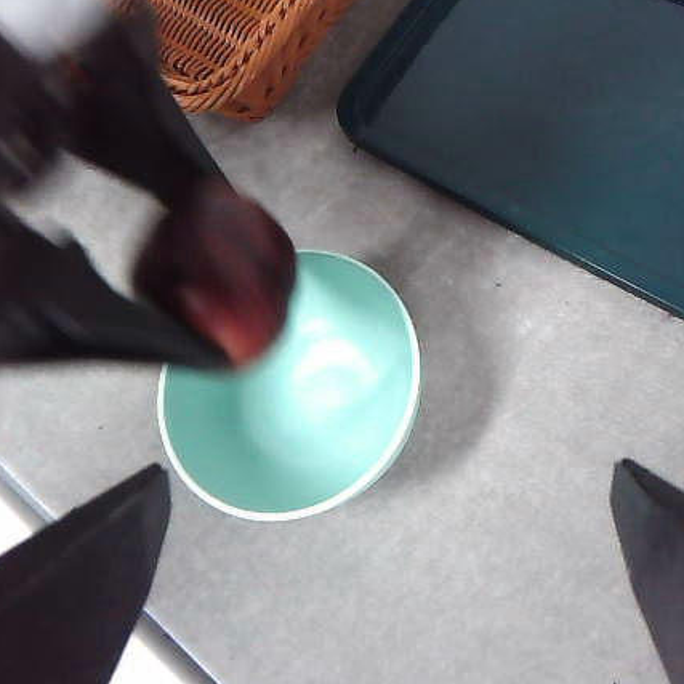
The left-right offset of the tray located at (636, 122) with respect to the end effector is 4.9 inches to the right.
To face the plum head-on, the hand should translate 2.1 inches to the left and 0.2 inches up.
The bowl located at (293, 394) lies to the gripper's left.
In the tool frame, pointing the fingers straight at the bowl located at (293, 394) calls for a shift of 2.0 inches to the left and 4.0 inches down.
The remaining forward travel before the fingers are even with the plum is 4.2 inches.
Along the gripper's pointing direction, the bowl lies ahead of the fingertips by 8.8 inches.
